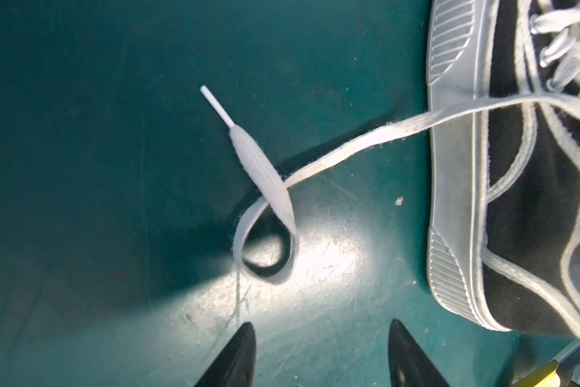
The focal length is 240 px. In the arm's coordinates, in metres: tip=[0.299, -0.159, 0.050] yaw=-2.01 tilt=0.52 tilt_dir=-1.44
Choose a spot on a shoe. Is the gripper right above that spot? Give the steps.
Shoe: at (527, 143)
Going straight down, the gripper lands at: (288, 281)
Offset right in the image: about 0.103 m
Offset up in the image: about 0.066 m
Image right, in the arm's axes = (cos(yaw), sin(yaw)) = (cos(-2.01), sin(-2.01)) = (-0.425, -0.905)
Image up, in the arm's axes = (-sin(yaw), cos(yaw)) = (0.905, -0.425)
Move = offset right * image right + offset up * image up = 0.103 * (-0.425, -0.905) + 0.066 * (0.905, -0.425) = (0.016, -0.121) m
Target = tip + move = (0.299, -0.159) + (0.016, -0.121) = (0.315, -0.280) m
Distance to move = sqrt(0.016^2 + (-0.121)^2) = 0.122 m
Lined up (within 0.02 m)? 0.122 >= 0.02, so no
